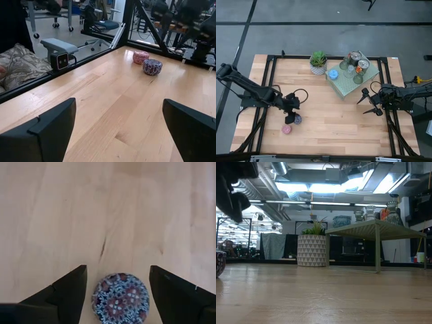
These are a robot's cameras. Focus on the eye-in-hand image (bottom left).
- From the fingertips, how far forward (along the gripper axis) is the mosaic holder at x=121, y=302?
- The mosaic holder at x=121, y=302 is 1.9 in ahead.
